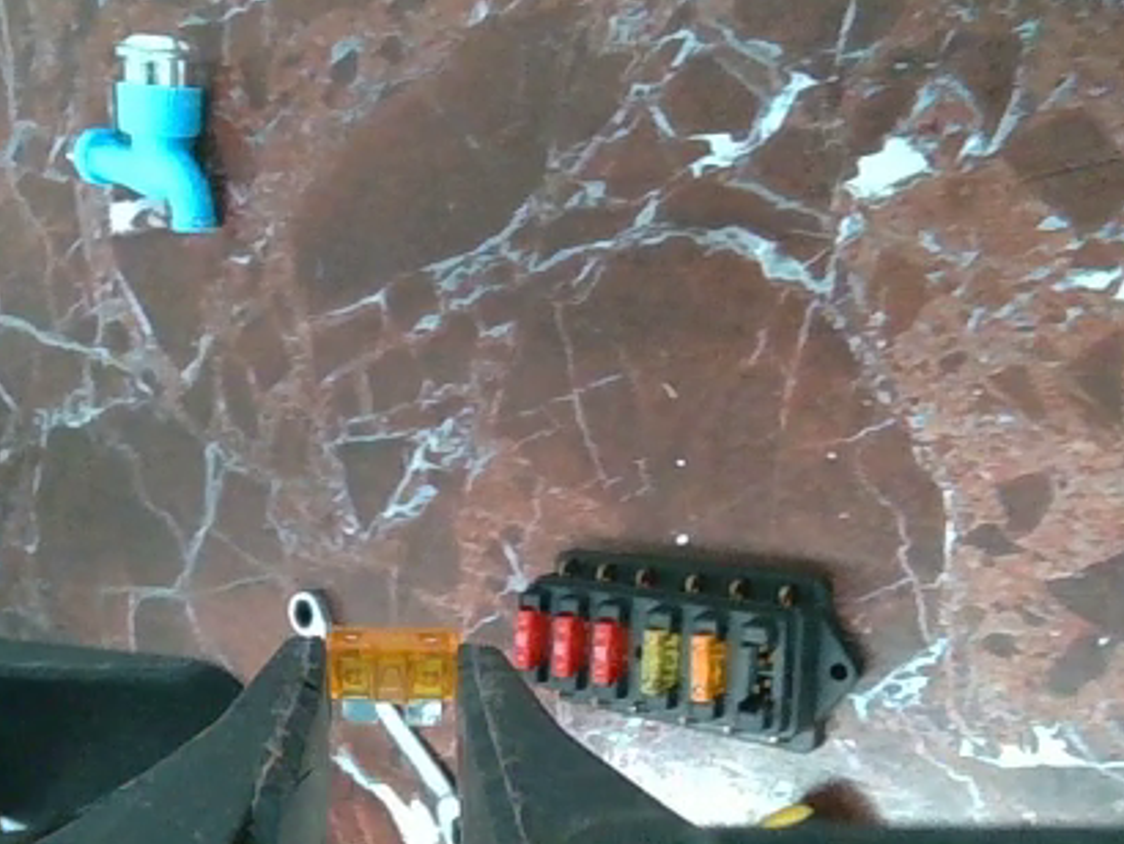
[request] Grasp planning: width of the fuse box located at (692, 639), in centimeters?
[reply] 5.1 centimeters
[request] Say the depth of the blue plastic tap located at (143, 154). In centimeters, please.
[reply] 49.0 centimeters
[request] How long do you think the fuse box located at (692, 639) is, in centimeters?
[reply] 10.1 centimeters
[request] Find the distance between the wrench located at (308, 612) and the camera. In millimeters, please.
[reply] 472 millimeters
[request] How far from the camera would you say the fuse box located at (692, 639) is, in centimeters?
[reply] 31.1 centimeters
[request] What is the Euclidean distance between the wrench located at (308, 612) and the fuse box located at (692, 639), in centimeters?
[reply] 20.4 centimeters
